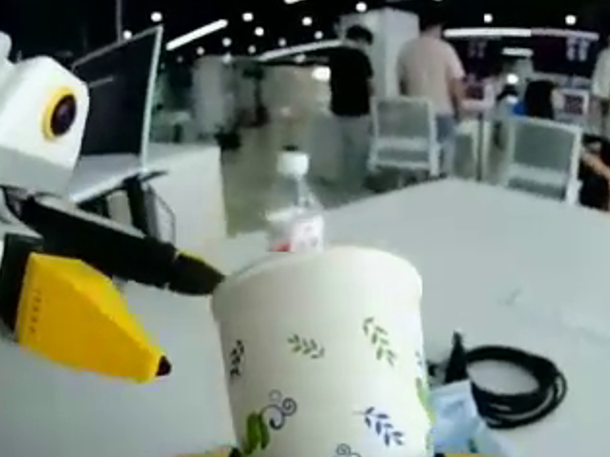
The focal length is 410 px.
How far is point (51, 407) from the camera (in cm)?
30.0
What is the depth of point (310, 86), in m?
4.716
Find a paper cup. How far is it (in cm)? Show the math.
Location: (322, 332)
Opposite edges: (232, 411), (427, 397)
Apparent size = √((427 - 232)² + (411 - 397)²) = 196 px
True size ≈ 5.1 cm
Distance = focal length × true size / apparent size = 410 × 5.1 / 196 = 10.7 cm
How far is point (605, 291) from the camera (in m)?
0.479
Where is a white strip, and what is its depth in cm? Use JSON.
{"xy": [210, 30], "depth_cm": 454.1}
